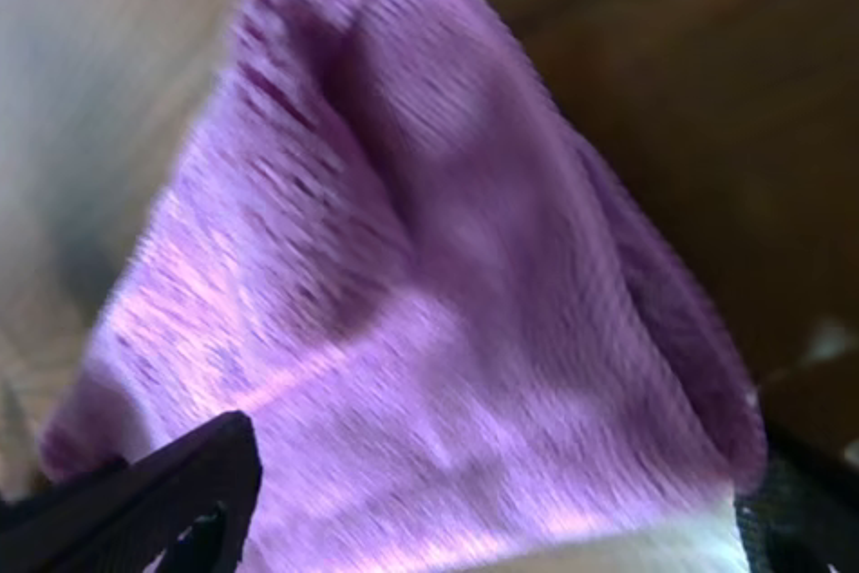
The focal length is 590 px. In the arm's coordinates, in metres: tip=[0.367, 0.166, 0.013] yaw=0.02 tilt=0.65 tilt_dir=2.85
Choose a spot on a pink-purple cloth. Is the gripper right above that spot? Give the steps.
Pink-purple cloth: at (407, 286)
Going straight down, the gripper lands at: (526, 432)
Gap right in the image: about -0.031 m
Gap up in the image: about 0.020 m
Image right, in the arm's axes = (cos(yaw), sin(yaw)) = (cos(0.02), sin(0.02)) = (1.000, 0.020)
Image up, in the arm's axes = (-sin(yaw), cos(yaw)) = (-0.020, 1.000)
Move = gap right * image right + gap up * image up = -0.031 * (1.000, 0.020) + 0.020 * (-0.020, 1.000) = (-0.031, 0.019) m
Goal = tip + move = (0.367, 0.166) + (-0.031, 0.019) = (0.336, 0.185) m
Length of the move = sqrt((-0.031)^2 + 0.019^2) = 0.036 m
Lined up (within 0.02 m)? 0.036 >= 0.02, so no
